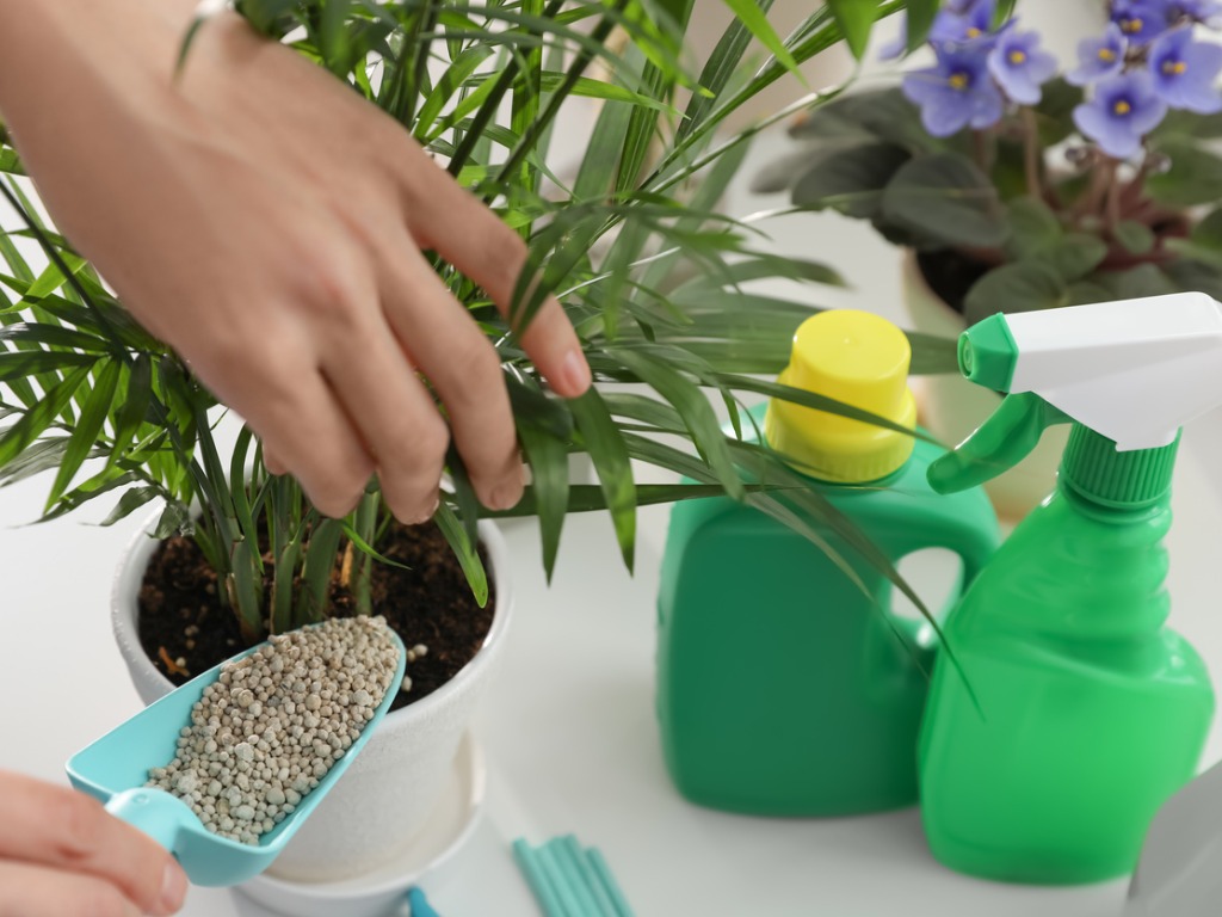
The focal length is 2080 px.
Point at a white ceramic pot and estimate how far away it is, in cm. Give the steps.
Location: (387, 757)
Edges: (118, 647), (452, 775)
Apparent size = √((452 - 118)² + (775 - 647)²) = 358 px
Actual size ≈ 14.0 cm
Depth = focal length · actual size / apparent size = 2080 · 14.0 / 358 = 81.3 cm
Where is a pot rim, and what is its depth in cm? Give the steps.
Location: (414, 708)
Edges: (110, 598), (506, 623)
Apparent size = √((506 - 110)² + (623 - 598)²) = 397 px
Actual size ≈ 15.5 cm
Depth = focal length · actual size / apparent size = 2080 · 15.5 / 397 = 81.2 cm
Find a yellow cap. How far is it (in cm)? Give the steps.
Location: (851, 380)
Edges: (833, 479), (857, 311)
Apparent size = √((857 - 833)² + (479 - 311)²) = 170 px
Actual size ≈ 6.3 cm
Depth = focal length · actual size / apparent size = 2080 · 6.3 / 170 = 77.1 cm
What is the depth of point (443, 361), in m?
0.604
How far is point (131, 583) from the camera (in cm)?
81.4
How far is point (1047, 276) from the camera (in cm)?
96.6
